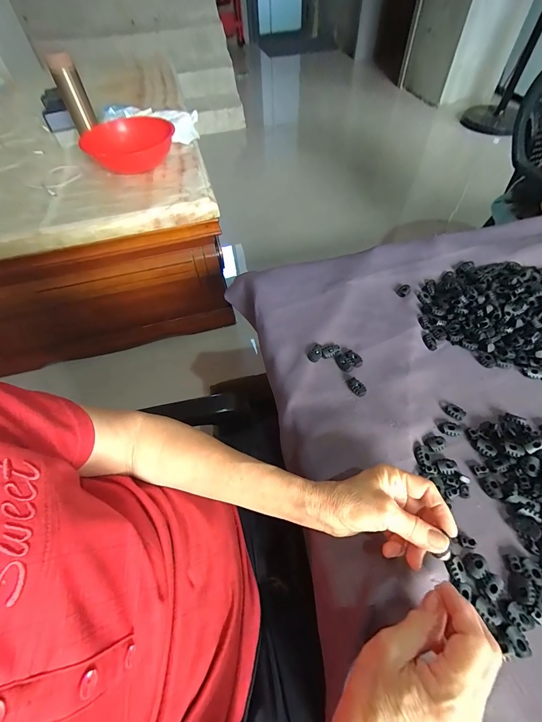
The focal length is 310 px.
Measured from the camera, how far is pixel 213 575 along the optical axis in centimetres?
30.0

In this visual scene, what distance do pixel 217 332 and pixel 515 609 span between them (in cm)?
107.2

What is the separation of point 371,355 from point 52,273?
875 millimetres

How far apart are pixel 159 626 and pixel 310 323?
1.252ft

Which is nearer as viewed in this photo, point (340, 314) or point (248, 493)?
point (248, 493)

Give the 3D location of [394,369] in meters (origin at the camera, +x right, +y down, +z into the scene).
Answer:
(0.171, 0.011, 0.426)

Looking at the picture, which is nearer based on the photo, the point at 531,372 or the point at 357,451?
the point at 357,451

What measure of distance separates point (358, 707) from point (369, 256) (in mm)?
557

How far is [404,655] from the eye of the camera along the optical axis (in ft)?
0.710

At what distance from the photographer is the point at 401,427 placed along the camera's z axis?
1.206ft

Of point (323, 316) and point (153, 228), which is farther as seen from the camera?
point (153, 228)

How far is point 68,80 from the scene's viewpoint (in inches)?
33.79

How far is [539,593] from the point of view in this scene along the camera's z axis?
279 millimetres

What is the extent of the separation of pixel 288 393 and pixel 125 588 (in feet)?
0.836

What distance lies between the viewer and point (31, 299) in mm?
896

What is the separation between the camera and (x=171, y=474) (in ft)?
1.061

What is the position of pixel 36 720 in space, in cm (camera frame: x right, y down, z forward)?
(-12.6, 19.4, 16.7)

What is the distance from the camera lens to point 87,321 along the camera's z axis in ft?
3.330

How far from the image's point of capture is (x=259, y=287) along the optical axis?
1.746ft

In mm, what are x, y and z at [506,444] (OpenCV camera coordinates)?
(266, 94, 349)

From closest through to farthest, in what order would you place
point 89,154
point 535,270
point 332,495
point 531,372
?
point 332,495 → point 531,372 → point 535,270 → point 89,154

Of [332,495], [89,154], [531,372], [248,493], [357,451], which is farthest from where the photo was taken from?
[89,154]

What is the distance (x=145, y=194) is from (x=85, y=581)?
0.900 m
